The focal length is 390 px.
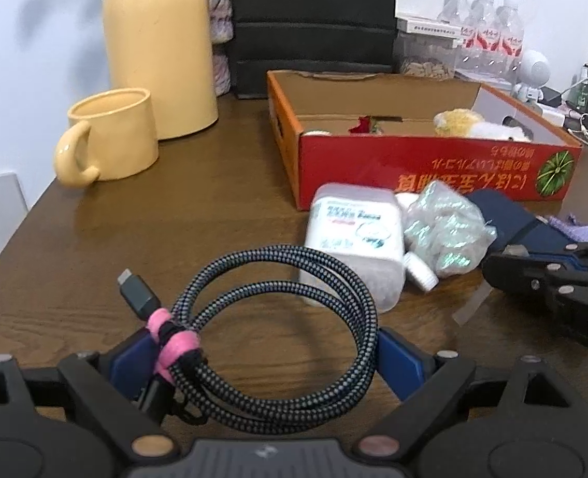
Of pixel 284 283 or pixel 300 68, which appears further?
pixel 300 68

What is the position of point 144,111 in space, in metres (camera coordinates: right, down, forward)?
(-0.154, -0.134, 0.365)

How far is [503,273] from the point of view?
19.1cm

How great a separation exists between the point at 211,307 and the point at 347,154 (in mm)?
184

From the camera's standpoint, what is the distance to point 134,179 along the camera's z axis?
37.7 centimetres

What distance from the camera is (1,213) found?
776 millimetres

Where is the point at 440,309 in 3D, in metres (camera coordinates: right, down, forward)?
(0.098, 0.047, 0.242)

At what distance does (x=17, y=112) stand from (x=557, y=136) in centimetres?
96.7

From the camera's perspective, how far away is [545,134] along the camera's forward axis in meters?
0.387

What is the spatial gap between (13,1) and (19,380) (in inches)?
32.66

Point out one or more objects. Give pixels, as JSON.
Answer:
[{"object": "coiled cable", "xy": [274, 335]}]

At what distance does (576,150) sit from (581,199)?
8.6 centimetres

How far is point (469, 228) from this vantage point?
0.767 ft

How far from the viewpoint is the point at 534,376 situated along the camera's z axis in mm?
80

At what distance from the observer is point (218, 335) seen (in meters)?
0.225

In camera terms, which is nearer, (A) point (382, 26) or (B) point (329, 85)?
(B) point (329, 85)

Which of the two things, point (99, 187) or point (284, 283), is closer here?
point (284, 283)

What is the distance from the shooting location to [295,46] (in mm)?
555
